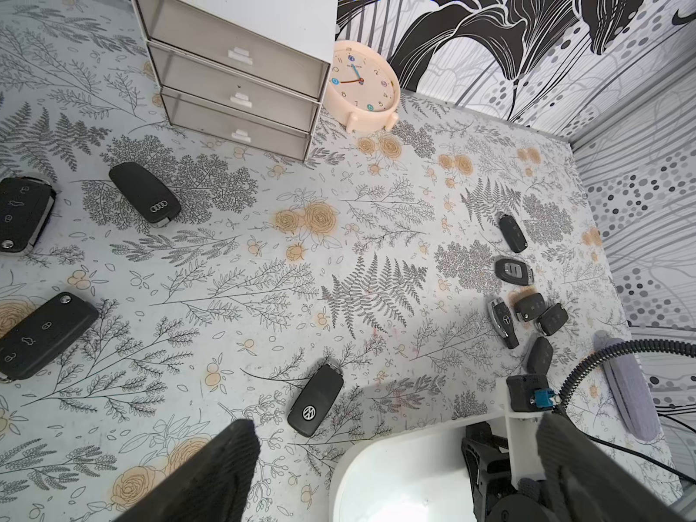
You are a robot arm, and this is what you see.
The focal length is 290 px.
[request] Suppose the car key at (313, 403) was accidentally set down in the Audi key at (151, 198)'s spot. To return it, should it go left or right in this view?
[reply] Right.
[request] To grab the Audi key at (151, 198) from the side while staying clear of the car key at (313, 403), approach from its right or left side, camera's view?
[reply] Left.
